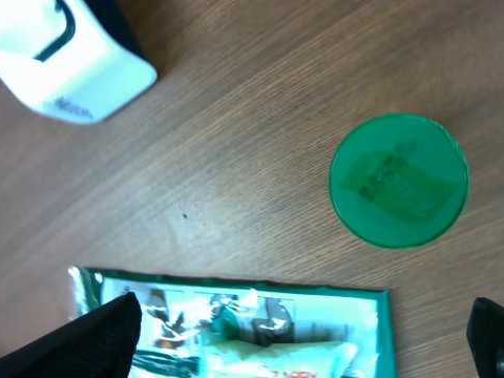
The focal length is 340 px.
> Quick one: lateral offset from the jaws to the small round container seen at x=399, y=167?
right: 43 mm
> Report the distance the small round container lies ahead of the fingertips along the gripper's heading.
76 mm
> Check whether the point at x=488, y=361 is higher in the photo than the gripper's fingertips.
no
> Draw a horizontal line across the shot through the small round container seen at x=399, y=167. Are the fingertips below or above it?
below
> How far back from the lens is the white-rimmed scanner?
227 mm
